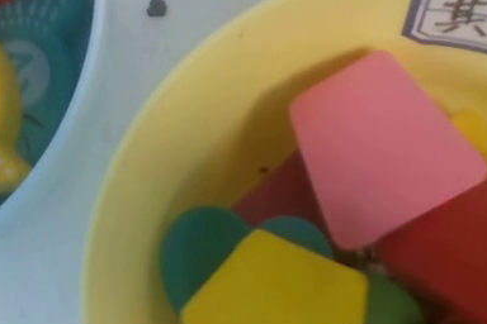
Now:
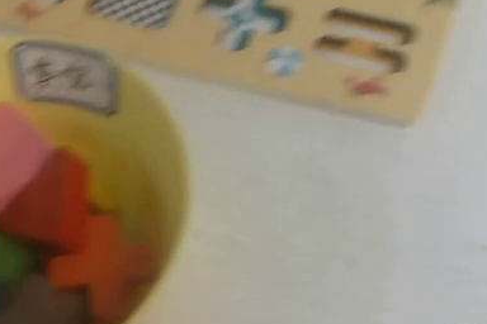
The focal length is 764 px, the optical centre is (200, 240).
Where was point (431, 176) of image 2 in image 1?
out of view
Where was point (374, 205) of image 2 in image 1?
out of view
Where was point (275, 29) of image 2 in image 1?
out of view
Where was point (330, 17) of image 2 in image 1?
out of view
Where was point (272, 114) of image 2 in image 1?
out of view
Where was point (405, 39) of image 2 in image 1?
out of view
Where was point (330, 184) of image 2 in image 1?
out of view
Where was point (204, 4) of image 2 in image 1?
out of view
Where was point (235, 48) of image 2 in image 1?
out of view
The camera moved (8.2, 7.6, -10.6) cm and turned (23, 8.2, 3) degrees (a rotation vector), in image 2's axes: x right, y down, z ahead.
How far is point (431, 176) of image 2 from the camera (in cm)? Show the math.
In image 1: out of view, so can't triangulate
Estimated depth ≈ 28.4 cm
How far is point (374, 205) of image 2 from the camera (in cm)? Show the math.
In image 1: out of view, so can't triangulate
Estimated depth ≈ 28.0 cm
